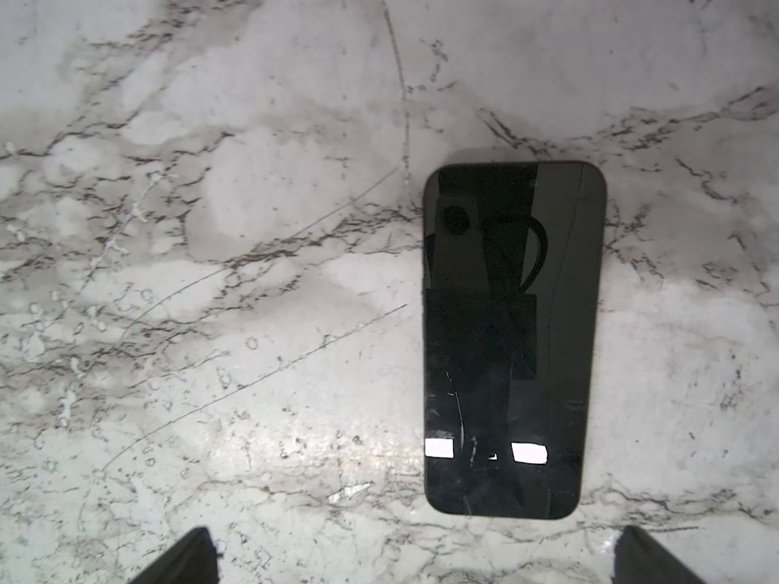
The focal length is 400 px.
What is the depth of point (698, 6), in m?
0.149
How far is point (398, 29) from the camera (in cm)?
15.9
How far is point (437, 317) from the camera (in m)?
0.168
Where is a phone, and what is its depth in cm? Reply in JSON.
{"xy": [511, 252], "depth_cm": 16.1}
